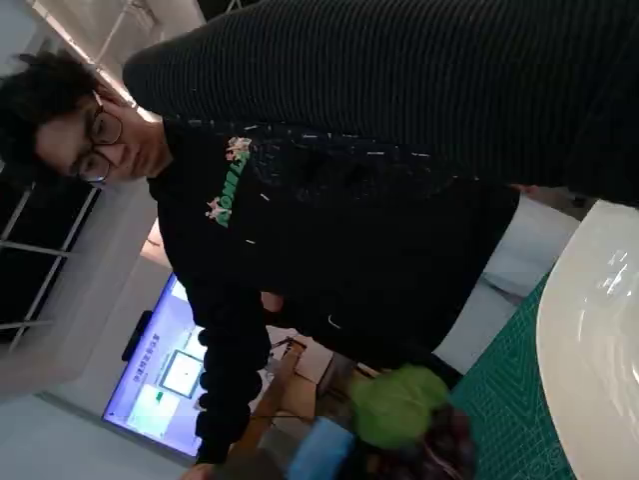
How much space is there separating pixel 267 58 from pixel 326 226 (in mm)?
553

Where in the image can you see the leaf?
(399, 403)

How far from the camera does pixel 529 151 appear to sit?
0.06 metres

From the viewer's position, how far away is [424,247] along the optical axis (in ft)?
2.06

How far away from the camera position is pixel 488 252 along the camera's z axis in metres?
0.66

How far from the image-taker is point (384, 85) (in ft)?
0.21

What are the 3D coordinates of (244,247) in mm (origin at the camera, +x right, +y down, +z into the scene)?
(-121, 15, 657)

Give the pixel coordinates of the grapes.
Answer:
(444, 440)

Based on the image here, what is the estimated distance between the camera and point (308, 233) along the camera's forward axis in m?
0.63

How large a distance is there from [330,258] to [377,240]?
0.259ft

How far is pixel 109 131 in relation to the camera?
1.916 feet

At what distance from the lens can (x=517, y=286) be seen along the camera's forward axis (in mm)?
686

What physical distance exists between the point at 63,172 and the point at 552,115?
26.70 inches

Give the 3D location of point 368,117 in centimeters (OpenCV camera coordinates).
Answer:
(0.8, -2.0, 6.6)

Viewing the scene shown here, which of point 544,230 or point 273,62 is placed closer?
point 273,62

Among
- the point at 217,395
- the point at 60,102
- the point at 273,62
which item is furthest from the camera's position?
the point at 217,395

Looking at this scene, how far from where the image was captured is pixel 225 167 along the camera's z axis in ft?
2.09

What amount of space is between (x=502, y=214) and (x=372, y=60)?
2.159 ft

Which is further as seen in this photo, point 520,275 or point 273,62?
point 520,275
